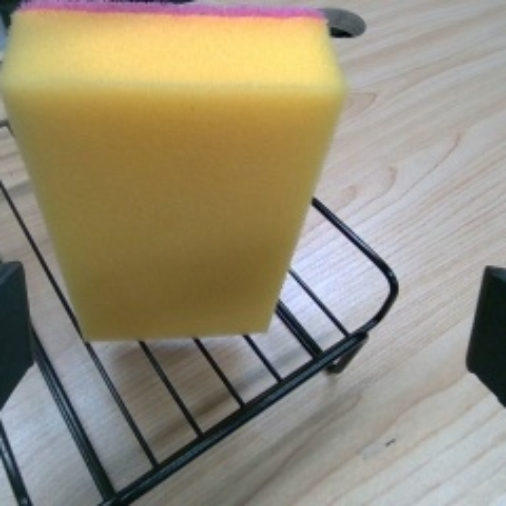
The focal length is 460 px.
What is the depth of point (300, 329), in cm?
21.5
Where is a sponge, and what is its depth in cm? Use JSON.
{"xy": [171, 167], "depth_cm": 10.3}
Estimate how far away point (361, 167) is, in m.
0.283
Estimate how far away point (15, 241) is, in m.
0.238
